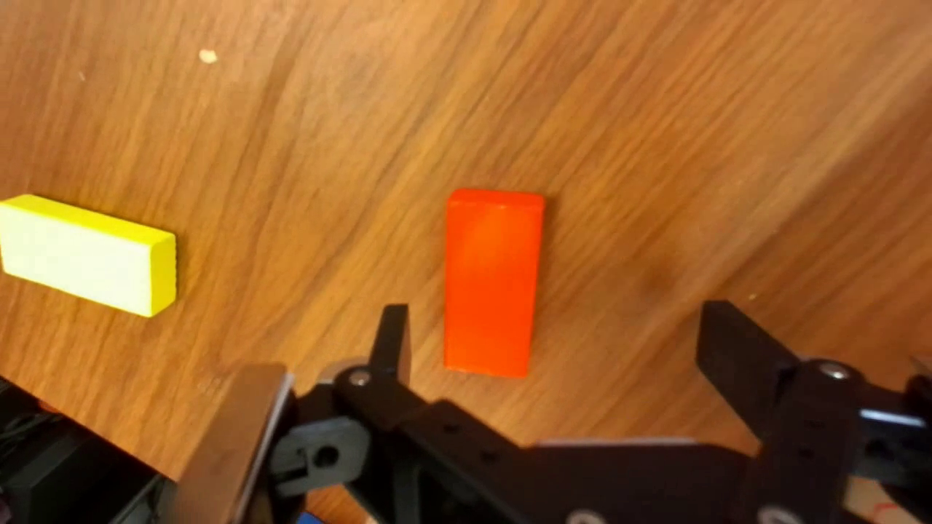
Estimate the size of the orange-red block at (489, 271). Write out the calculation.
Real span ≈ 6.3 cm
Edge pixels: (479, 372), (497, 191)
Span in the image = √((497 - 479)² + (372 - 191)²) = 182 px
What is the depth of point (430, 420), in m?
0.094
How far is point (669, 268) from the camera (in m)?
0.173
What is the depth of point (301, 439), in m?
0.102
